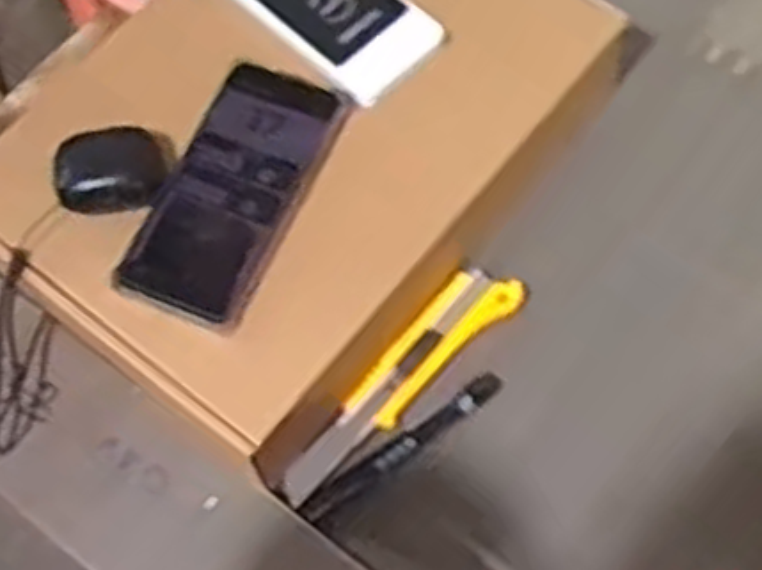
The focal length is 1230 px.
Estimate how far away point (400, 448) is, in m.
0.72
